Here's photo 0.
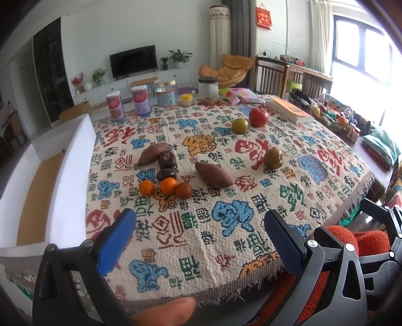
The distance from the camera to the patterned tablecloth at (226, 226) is 25 cm.
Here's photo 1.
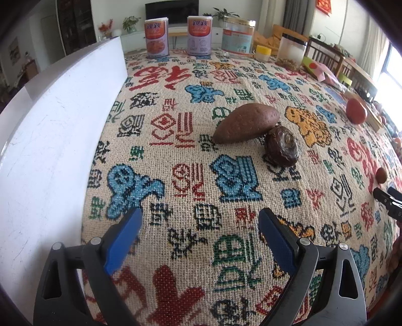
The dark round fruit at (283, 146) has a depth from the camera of 14 cm.
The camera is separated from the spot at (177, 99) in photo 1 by 21 cm.
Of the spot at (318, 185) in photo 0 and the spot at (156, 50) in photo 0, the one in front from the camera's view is the spot at (318, 185) in photo 0.
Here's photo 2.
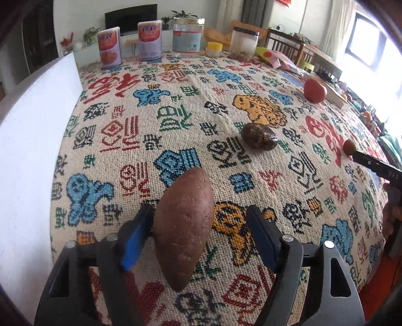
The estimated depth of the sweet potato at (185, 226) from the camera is 9 cm.
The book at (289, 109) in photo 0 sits 55 cm from the camera.
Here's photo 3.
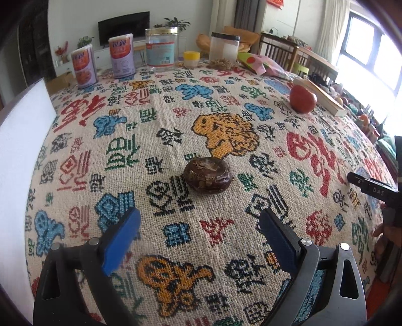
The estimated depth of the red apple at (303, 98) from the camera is 26 cm.
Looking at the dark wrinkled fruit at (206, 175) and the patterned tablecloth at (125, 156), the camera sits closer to the dark wrinkled fruit.
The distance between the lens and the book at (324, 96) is 34 cm.
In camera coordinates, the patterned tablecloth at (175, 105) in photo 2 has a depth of 21 cm.
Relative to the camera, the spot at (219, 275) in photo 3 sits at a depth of 10 cm.
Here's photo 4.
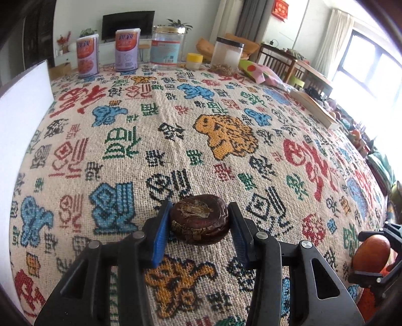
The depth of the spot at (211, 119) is 22 cm.
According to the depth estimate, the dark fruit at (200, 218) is 10 cm from the camera.
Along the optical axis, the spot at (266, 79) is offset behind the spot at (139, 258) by 36 cm.
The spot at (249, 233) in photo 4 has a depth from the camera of 8 cm.
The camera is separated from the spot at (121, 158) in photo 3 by 17 cm.
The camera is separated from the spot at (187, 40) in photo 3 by 201 cm.
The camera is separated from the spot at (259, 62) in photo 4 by 185 cm.
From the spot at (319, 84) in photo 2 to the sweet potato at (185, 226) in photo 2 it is 43 cm.
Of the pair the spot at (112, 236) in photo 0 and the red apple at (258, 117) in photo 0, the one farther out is the red apple at (258, 117) in photo 0.
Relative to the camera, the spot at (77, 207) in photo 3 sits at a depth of 12 cm.
